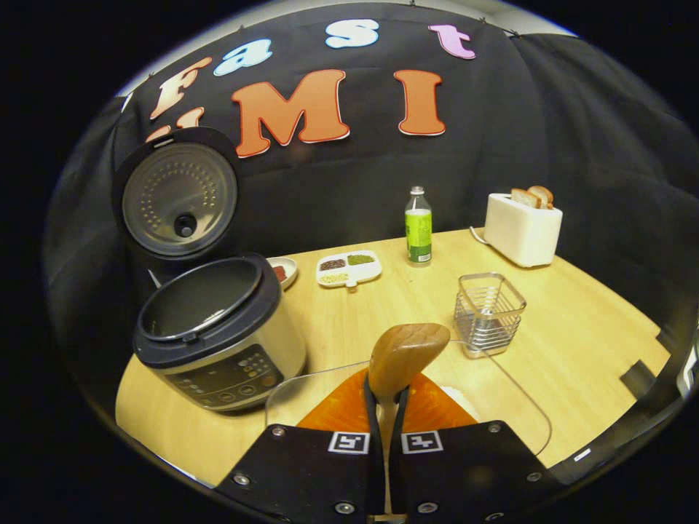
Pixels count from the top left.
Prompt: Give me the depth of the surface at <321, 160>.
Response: 657 mm

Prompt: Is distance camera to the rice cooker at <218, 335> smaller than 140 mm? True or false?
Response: false

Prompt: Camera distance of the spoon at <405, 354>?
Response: 91 mm

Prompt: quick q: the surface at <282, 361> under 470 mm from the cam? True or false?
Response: true

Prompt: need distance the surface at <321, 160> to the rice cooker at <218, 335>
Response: 631 mm

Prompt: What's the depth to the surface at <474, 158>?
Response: 662 mm

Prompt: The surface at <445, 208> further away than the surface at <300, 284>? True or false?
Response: true

